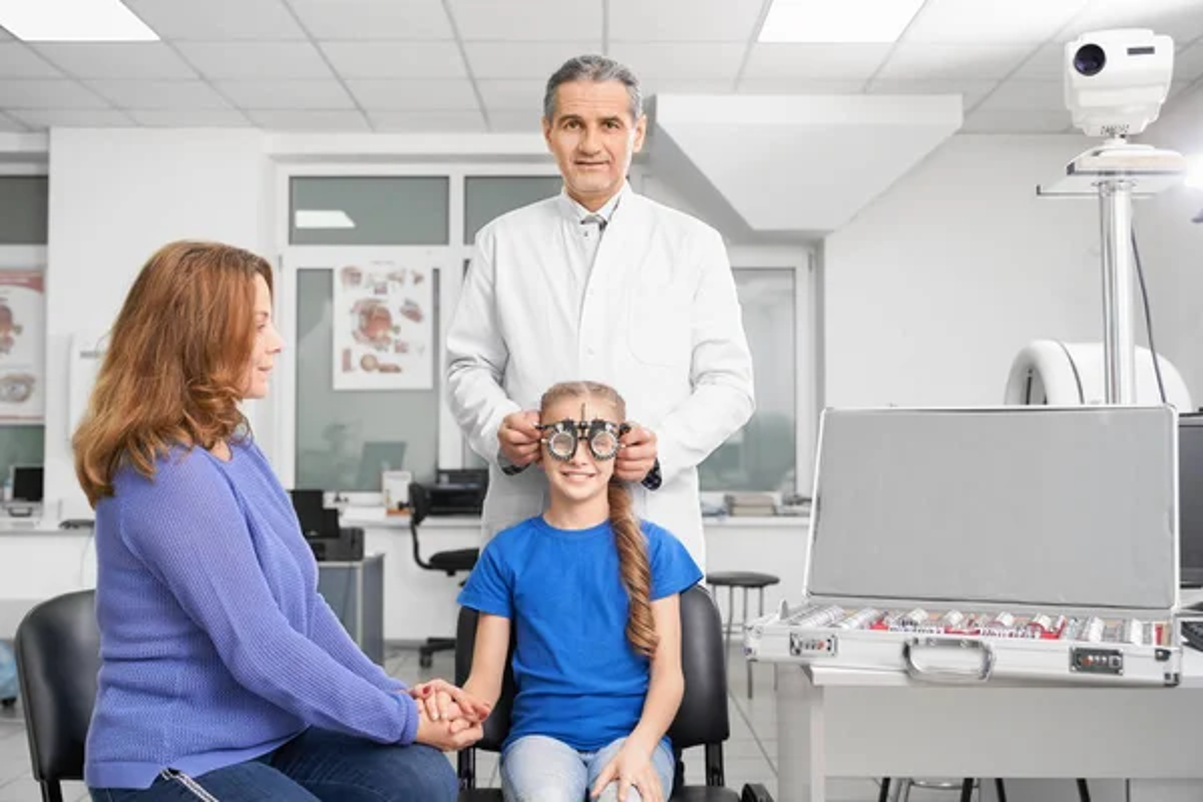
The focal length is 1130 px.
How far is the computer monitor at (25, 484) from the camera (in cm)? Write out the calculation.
Endpoints: (28, 465), (27, 502)
True size ≈ 20.1 cm
Apparent size = √((28 − 27)² + (502 − 465)²) = 37 px
Distance = focal length × true size / apparent size = 1130 × 20.1 / 37 = 613.9 cm
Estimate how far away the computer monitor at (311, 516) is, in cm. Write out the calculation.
Endpoints: (295, 512), (339, 512)
True size ≈ 18.5 cm
Apparent size = 339 − 295 = 44 px
Distance = focal length × true size / apparent size = 1130 × 18.5 / 44 = 475.1 cm
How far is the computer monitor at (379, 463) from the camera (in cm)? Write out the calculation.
Endpoints: (358, 465), (403, 465)
True size ≈ 25.6 cm
Apparent size = 403 − 358 = 45 px
Distance = focal length × true size / apparent size = 1130 × 25.6 / 45 = 642.8 cm
